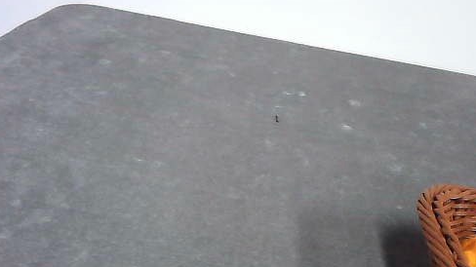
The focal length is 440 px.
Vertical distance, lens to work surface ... 21 cm.
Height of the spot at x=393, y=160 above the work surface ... 0 cm.
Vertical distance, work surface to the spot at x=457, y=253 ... 7 cm.
